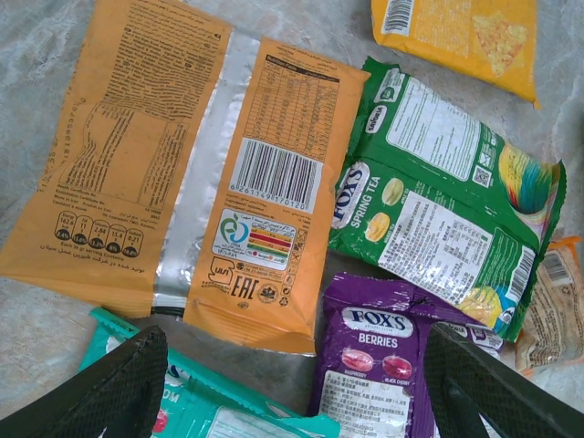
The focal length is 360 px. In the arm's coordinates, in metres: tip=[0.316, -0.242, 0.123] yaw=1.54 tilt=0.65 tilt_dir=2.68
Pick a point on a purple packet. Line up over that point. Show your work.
Purple packet: pixel (370, 385)
Going straight down, the gripper lands at: (242, 305)
Offset right in the picture: about 0.070 m
Offset up in the picture: about -0.046 m
Picture right, in the arm's axes = (cos(yaw), sin(yaw)) = (cos(1.54), sin(1.54)) = (0.031, 1.000)
Picture up, in the arm's axes = (-sin(yaw), cos(yaw)) = (-1.000, 0.031)
Move = offset right * picture right + offset up * picture up = 0.070 * (0.031, 1.000) + (-0.046) * (-1.000, 0.031) = (0.048, 0.069) m
Target = tip + move = (0.316, -0.242) + (0.048, 0.069) = (0.364, -0.173) m
Distance to move = sqrt(0.048^2 + 0.069^2) = 0.084 m
Lined up before moving (within 0.02 m)? 0.084 >= 0.02, so no
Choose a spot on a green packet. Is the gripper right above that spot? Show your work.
Green packet: pixel (444, 205)
Going straight down, the gripper lands at: (242, 305)
Offset right in the picture: about 0.121 m
Offset up in the picture: about 0.054 m
Picture right, in the arm's axes = (cos(yaw), sin(yaw)) = (cos(1.54), sin(1.54)) = (0.031, 1.000)
Picture up, in the arm's axes = (-sin(yaw), cos(yaw)) = (-1.000, 0.031)
Move = offset right * picture right + offset up * picture up = 0.121 * (0.031, 1.000) + 0.054 * (-1.000, 0.031) = (-0.050, 0.123) m
Target = tip + move = (0.316, -0.242) + (-0.050, 0.123) = (0.266, -0.119) m
Distance to move = sqrt((-0.050)^2 + 0.123^2) = 0.133 m
Lined up (within 0.02 m)? 0.133 >= 0.02, so no
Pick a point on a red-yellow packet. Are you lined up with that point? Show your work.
Red-yellow packet: pixel (484, 40)
Going straight down, the gripper lands at: (242, 305)
Offset right in the picture: about 0.165 m
Offset up in the picture: about 0.171 m
Picture right, in the arm's axes = (cos(yaw), sin(yaw)) = (cos(1.54), sin(1.54)) = (0.031, 1.000)
Picture up, in the arm's axes = (-sin(yaw), cos(yaw)) = (-1.000, 0.031)
Move = offset right * picture right + offset up * picture up = 0.165 * (0.031, 1.000) + 0.171 * (-1.000, 0.031) = (-0.166, 0.170) m
Target = tip + move = (0.316, -0.242) + (-0.166, 0.170) = (0.150, -0.072) m
Distance to move = sqrt((-0.166)^2 + 0.170^2) = 0.238 m
Lined up (within 0.02 m)? 0.238 >= 0.02, so no
